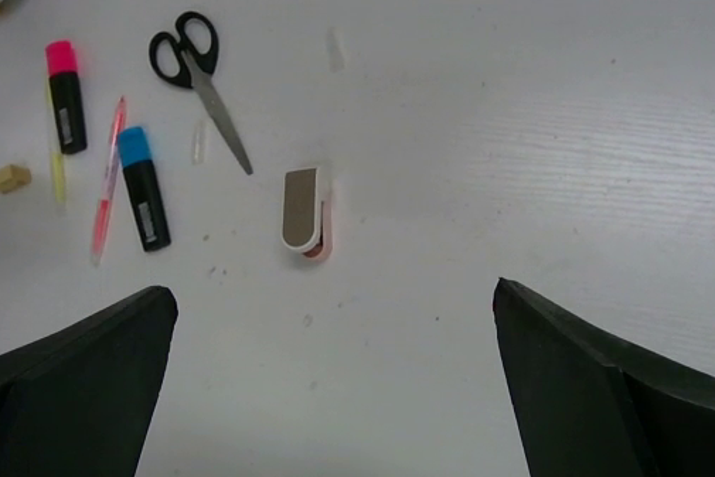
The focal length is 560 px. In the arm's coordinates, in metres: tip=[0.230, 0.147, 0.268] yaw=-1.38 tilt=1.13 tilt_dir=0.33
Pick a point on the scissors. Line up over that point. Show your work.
Scissors: pixel (197, 64)
Going straight down, the gripper lands at: (452, 330)
Error right in the picture ≈ -0.197 m
Error up in the picture ≈ 0.223 m
Picture right, in the arm's axes = (cos(yaw), sin(yaw)) = (cos(-1.38), sin(-1.38)) = (0.190, -0.982)
Picture up, in the arm's axes = (-sin(yaw), cos(yaw)) = (0.982, 0.190)
Move = error right × picture right + error up × picture up = -0.197 × (0.190, -0.982) + 0.223 × (0.982, 0.190) = (0.182, 0.236) m
New position = tip + move = (0.230, 0.147) + (0.182, 0.236) = (0.412, 0.383) m
Distance to move = √(0.182² + 0.236²) = 0.298 m
Lined up before moving (within 0.02 m)? 0.298 ≥ 0.02, so no
